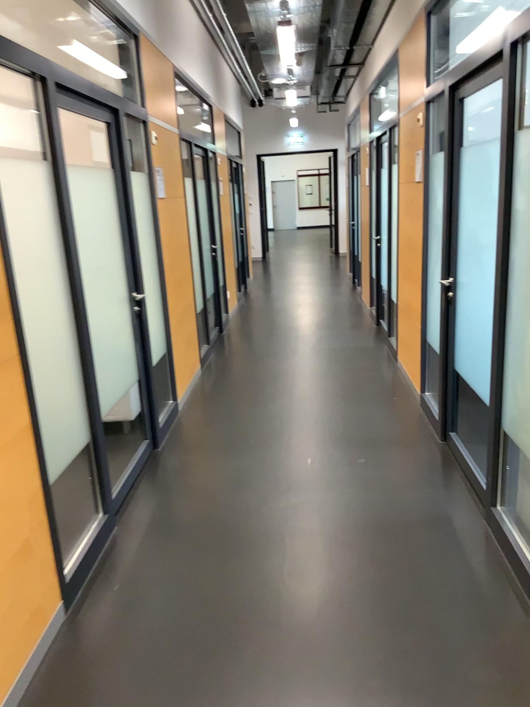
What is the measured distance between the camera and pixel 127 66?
148 inches

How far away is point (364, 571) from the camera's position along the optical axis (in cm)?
247

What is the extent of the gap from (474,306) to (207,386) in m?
2.51

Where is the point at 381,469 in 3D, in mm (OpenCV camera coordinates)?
(663, 701, 3336)

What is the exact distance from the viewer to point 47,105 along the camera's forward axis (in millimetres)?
2412

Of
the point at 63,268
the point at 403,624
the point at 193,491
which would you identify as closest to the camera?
the point at 403,624

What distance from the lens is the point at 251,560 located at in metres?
2.59

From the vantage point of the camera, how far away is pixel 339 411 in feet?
13.9

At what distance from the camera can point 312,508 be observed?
117 inches

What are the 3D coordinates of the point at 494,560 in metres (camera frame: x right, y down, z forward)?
(0.97, 0.90, 2.48)

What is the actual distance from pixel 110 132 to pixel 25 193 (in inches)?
56.5

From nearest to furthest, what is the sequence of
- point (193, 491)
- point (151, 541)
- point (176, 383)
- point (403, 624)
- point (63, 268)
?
1. point (403, 624)
2. point (63, 268)
3. point (151, 541)
4. point (193, 491)
5. point (176, 383)

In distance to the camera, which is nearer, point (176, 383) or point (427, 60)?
point (427, 60)

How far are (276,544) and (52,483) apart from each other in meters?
1.04

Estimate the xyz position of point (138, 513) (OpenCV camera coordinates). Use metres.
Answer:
(-0.65, 0.86, 3.03)

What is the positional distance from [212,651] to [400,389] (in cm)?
285

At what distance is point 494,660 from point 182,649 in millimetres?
1078

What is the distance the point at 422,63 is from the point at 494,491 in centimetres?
290

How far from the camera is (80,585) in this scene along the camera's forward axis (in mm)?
2457

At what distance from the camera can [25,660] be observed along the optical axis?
2.01m

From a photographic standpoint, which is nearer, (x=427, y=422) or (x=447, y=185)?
(x=447, y=185)

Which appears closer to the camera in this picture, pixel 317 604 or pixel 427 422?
pixel 317 604

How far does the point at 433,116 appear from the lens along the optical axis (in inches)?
127
